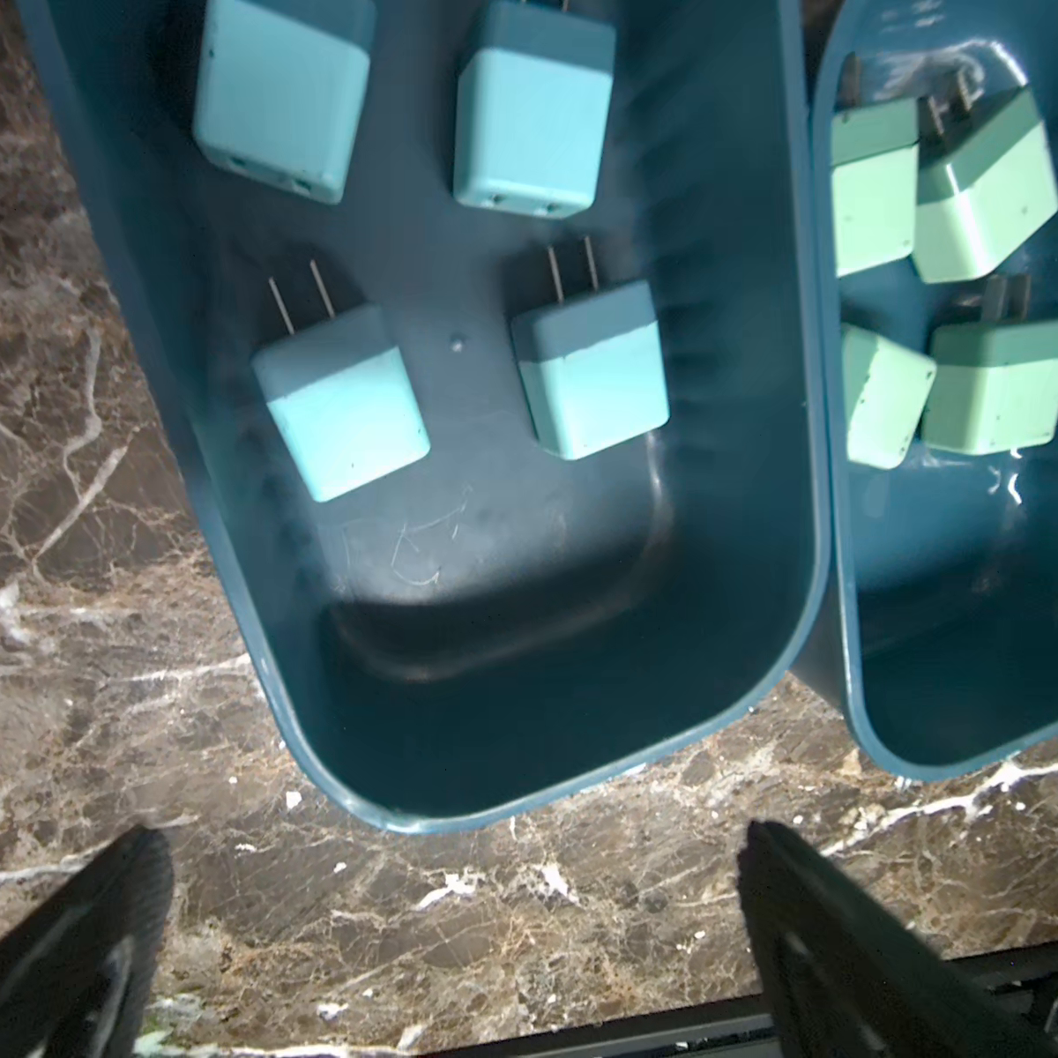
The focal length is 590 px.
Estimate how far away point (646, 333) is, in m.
0.188
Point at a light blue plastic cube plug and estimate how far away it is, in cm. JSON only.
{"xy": [286, 53], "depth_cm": 14.9}
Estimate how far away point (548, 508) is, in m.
0.225
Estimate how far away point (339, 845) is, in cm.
23.7
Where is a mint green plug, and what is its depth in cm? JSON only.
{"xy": [875, 134], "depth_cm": 18.8}
